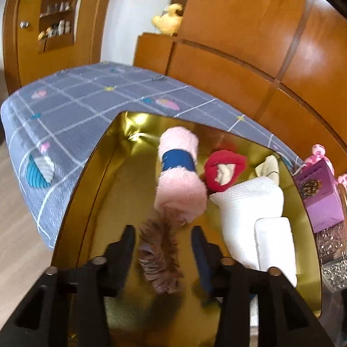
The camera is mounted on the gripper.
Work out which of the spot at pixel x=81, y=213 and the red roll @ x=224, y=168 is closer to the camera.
the spot at pixel x=81, y=213

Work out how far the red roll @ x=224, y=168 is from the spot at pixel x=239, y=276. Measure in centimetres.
14.5 centimeters

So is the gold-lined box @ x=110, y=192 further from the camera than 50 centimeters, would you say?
no

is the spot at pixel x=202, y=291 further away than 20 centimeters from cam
no

